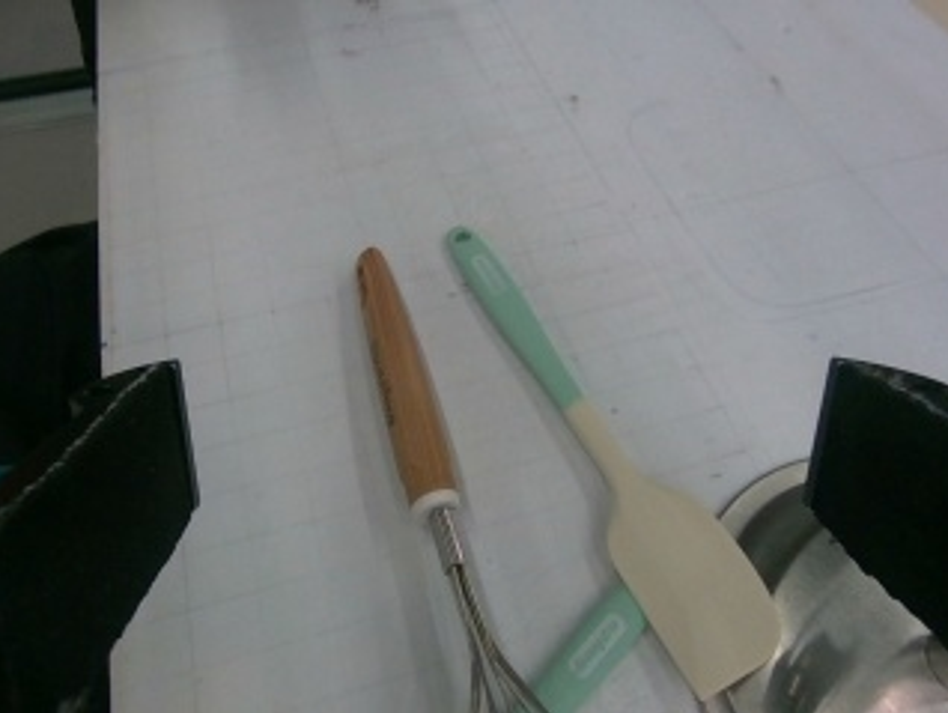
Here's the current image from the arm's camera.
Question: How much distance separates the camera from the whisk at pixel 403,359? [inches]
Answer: 9.8 inches.

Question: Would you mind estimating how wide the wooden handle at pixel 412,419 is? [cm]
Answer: 1.9 centimeters.

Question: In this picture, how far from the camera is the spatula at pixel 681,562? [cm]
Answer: 21.7 centimeters.

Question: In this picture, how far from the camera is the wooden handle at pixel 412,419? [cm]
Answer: 23.4 centimeters.

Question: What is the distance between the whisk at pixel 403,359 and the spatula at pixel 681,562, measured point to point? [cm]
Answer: 12.1 centimeters.

